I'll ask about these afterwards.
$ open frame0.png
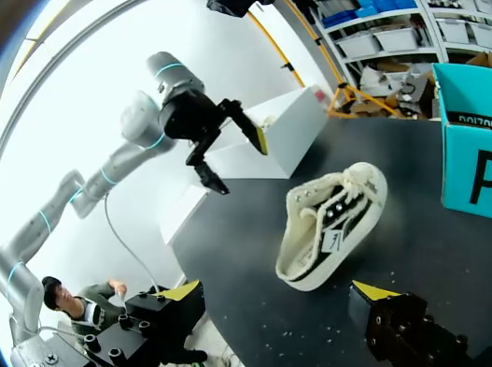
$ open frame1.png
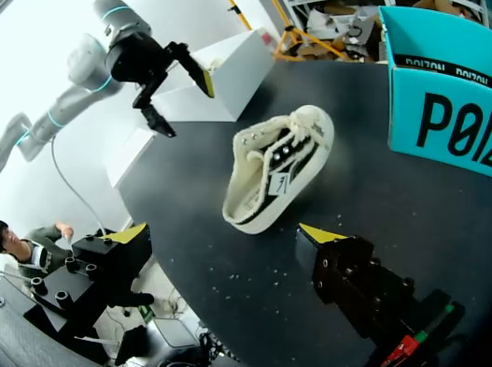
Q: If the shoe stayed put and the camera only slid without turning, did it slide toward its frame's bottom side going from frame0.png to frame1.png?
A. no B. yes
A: B
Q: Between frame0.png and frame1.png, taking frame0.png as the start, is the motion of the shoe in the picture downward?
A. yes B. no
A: B
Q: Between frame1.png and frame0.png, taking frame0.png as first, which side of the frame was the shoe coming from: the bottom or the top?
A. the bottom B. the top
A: A
